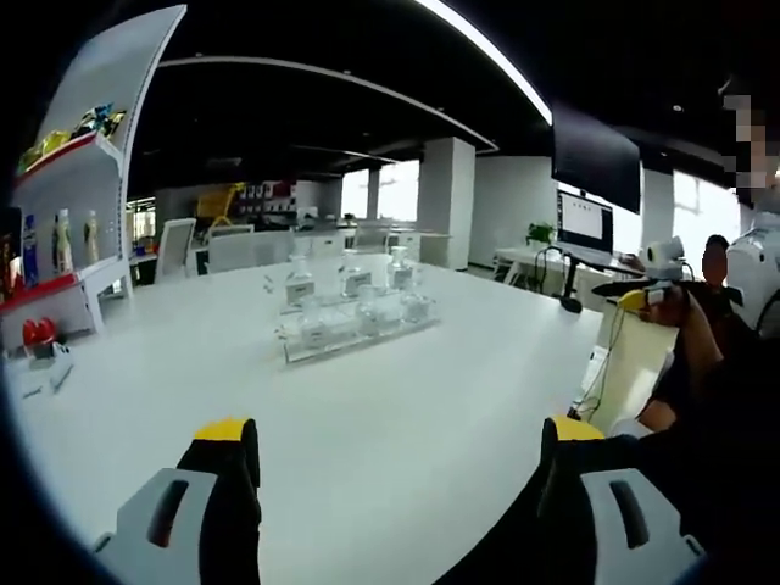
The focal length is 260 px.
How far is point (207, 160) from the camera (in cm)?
372.3
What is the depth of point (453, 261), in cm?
466.8
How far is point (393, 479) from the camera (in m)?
0.199
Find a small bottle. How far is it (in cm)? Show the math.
Location: (299, 283)
Opposite edges: (299, 256), (299, 304)
Size in pixels = 304 - 256 = 48 px
Actual size: about 8.0 cm
Distance from the camera = focal length * actual size / size in pixels = 260 * 8.0 / 48 = 43.3 cm
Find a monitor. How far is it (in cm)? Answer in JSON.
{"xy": [583, 218], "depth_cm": 85.3}
